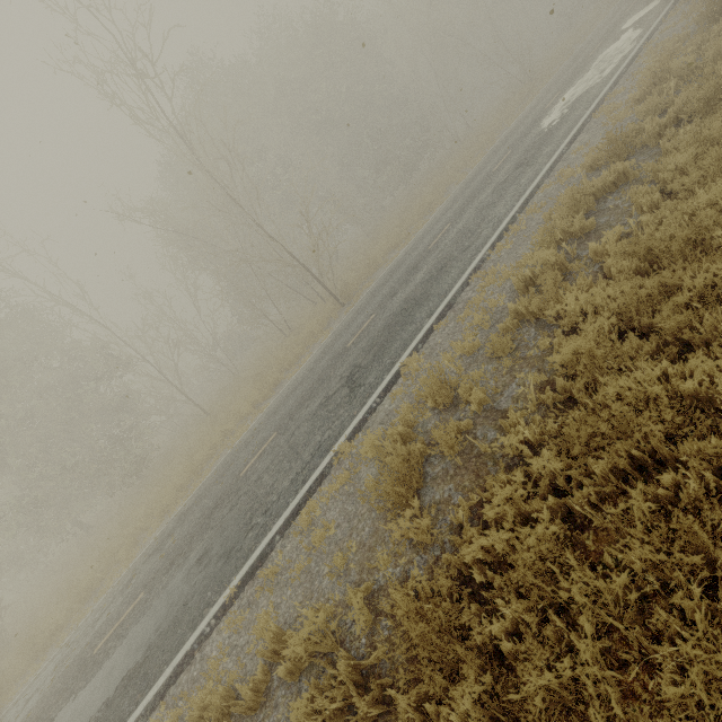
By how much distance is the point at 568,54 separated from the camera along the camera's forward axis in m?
25.0

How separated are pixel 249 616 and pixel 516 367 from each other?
230 inches

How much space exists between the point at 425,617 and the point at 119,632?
888 cm

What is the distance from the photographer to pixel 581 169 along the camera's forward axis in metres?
9.12

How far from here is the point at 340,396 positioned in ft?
30.3

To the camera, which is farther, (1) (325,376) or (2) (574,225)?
(1) (325,376)

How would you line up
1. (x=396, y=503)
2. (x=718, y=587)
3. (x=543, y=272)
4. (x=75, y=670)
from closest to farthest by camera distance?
(x=718, y=587) < (x=396, y=503) < (x=543, y=272) < (x=75, y=670)

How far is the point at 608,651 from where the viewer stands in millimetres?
2770

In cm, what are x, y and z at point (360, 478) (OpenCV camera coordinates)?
(-1, 209, 641)

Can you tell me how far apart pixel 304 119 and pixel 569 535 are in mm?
31815

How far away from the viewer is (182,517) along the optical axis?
11445 mm

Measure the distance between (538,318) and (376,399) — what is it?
141 inches

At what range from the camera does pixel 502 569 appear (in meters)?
3.77

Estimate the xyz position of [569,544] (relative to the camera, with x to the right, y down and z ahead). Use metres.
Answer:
(1.91, 1.69, 3.32)

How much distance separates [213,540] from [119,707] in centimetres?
289

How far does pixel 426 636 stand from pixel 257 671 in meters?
2.70

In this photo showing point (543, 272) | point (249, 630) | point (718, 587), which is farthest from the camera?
point (543, 272)

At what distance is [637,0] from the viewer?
64.2 ft

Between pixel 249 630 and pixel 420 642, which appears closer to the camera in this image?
pixel 420 642

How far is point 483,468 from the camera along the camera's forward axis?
4.69 metres

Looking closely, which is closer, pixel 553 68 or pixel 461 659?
pixel 461 659

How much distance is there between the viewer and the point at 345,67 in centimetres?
2889
